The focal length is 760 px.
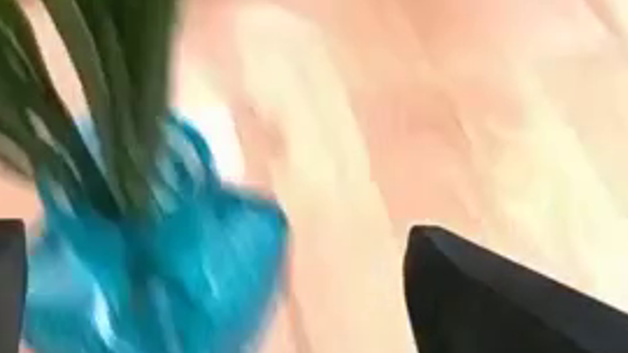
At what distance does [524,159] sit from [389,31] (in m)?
0.102

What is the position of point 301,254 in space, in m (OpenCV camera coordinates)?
(-0.007, 0.032, 0.325)

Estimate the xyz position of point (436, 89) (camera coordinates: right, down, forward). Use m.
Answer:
(0.058, -0.044, 0.389)

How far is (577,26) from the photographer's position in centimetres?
42.0

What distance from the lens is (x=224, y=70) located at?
15.47 inches

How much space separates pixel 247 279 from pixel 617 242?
183mm

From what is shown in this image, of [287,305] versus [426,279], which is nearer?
[426,279]

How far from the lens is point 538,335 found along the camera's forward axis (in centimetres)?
8.3

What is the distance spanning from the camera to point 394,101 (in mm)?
382

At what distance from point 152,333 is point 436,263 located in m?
0.125

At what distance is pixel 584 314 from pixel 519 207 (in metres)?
0.266

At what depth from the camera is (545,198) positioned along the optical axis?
0.350 m

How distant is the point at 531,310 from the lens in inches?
3.33

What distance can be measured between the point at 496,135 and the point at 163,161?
0.226 m

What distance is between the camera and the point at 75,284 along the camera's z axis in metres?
0.200

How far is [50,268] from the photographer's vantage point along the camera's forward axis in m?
0.203

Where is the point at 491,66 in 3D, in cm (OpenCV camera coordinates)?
(8.6, -5.6, 39.9)

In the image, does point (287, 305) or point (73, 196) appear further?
point (287, 305)

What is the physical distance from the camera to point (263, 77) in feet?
1.280

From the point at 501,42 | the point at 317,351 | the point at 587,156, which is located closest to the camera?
the point at 317,351

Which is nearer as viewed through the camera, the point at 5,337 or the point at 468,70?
the point at 5,337

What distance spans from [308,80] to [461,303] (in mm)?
301

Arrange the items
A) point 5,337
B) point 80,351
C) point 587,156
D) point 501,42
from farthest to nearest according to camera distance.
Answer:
point 501,42
point 587,156
point 80,351
point 5,337
